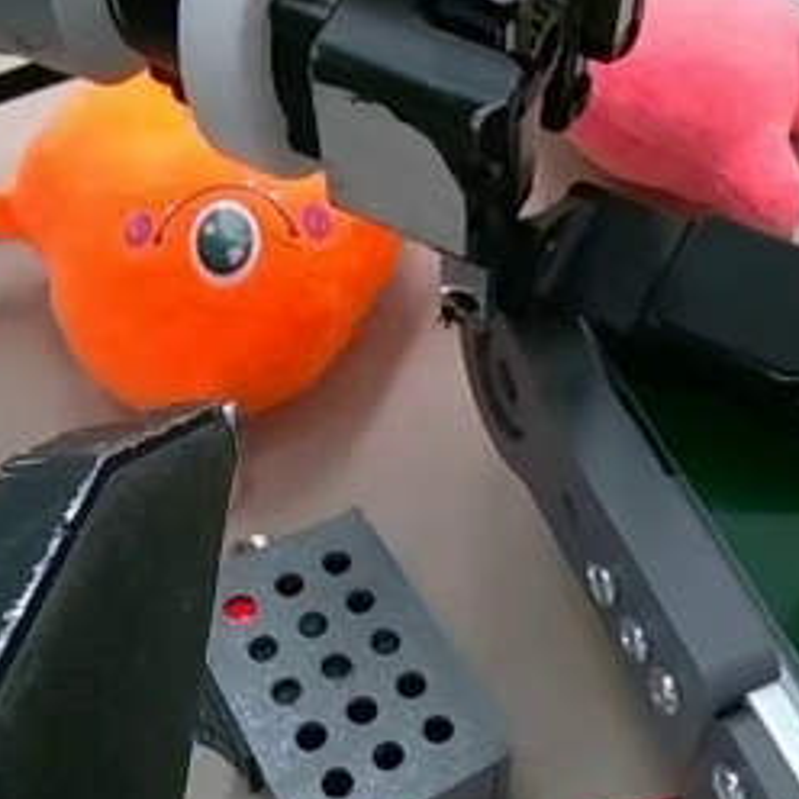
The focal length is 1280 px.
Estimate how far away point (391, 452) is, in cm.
28.4
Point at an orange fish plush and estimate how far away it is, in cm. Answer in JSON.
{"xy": [188, 272], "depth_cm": 26.9}
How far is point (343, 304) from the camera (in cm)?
28.7
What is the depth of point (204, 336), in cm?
26.9
